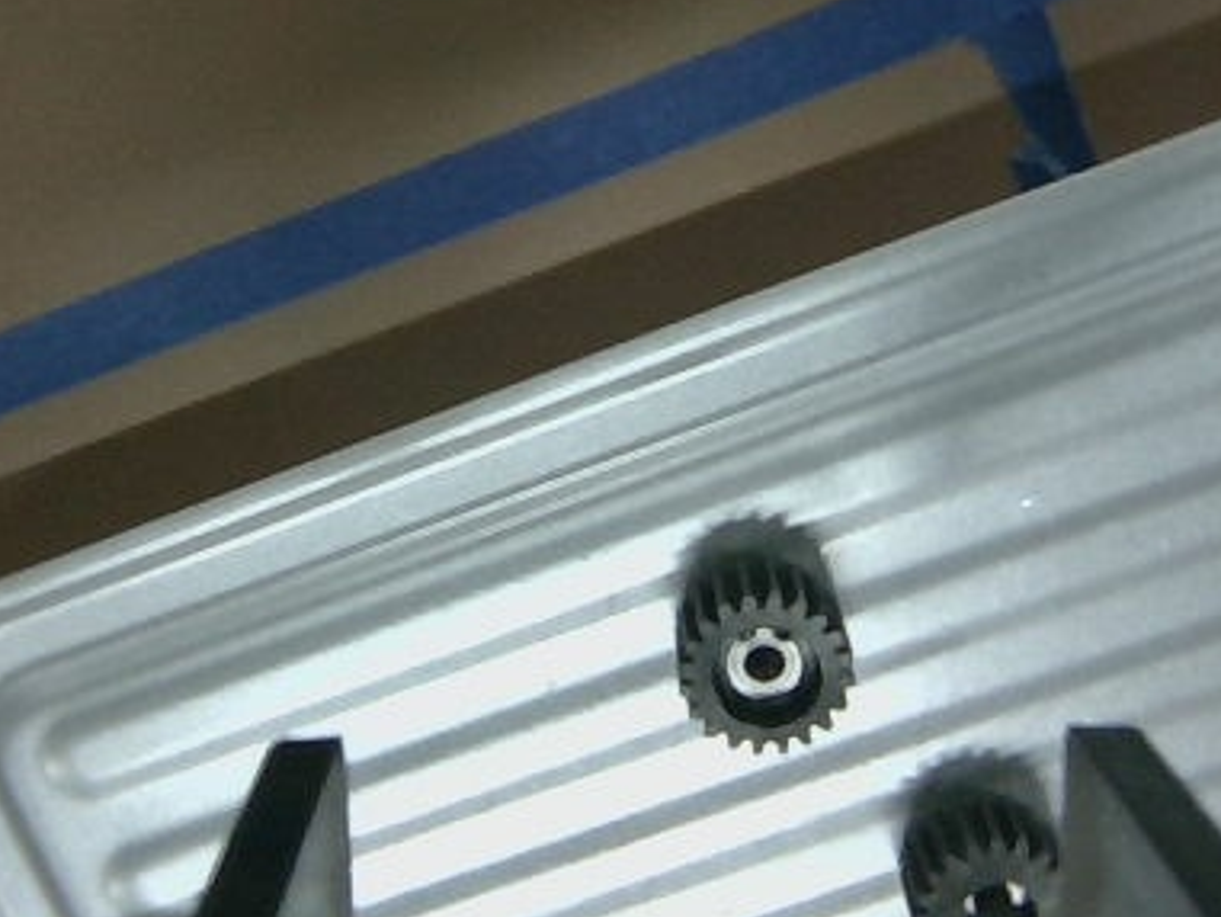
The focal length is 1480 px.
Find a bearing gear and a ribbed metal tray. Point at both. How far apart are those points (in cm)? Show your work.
Bearing gear: at (764, 658), depth: about 18.5 cm
Ribbed metal tray: at (1206, 447), depth: about 18.2 cm
Offset in the image plane: about 6.0 cm
Depth offset = 18.5 - 18.2 = 0.3 cm
Straight-line distance = sqrt(offset in the image plane^2 + depth offset^2) = sqrt(6.0^2 + 0.3^2) = 6.0 cm
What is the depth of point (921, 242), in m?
0.17
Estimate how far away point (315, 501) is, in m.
0.18
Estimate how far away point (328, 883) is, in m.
0.14
